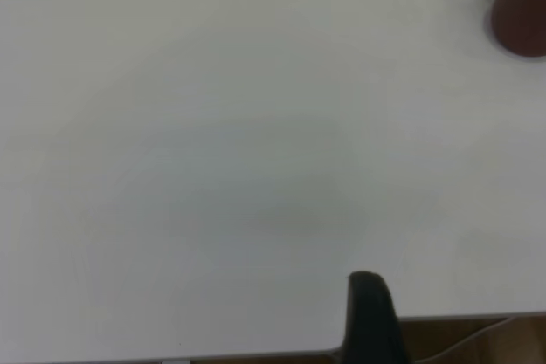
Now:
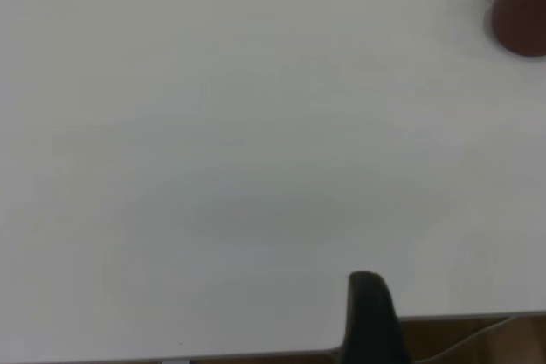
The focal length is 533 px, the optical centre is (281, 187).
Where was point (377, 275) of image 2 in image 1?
[377, 275]
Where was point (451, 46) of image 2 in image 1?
[450, 46]
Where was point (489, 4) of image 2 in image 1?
[489, 4]
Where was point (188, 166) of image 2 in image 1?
[187, 166]
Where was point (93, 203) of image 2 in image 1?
[92, 204]
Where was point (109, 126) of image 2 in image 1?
[109, 126]
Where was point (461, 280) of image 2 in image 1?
[461, 281]
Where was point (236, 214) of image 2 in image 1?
[235, 214]
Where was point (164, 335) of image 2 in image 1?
[163, 336]
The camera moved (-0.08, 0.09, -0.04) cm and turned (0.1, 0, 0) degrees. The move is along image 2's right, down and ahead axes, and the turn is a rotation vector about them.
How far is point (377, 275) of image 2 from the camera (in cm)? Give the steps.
Match in image 1: (377, 275)
Lens distortion: small
With the camera's turn undone = (377, 275) rotated by (-0.1, 0, 0) degrees = (377, 276)
Parallax in y = 276 - 275 = 1 px, too small to triangulate
Estimated depth ≈ 46.3 cm
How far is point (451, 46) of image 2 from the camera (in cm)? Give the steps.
Match in image 1: (450, 46)
Lens distortion: small
With the camera's turn undone = (450, 46) rotated by (-0.1, 0, 0) degrees = (450, 47)
Parallax in x = 450 - 451 = -1 px, too small to triangulate
Estimated depth ≈ 57.9 cm
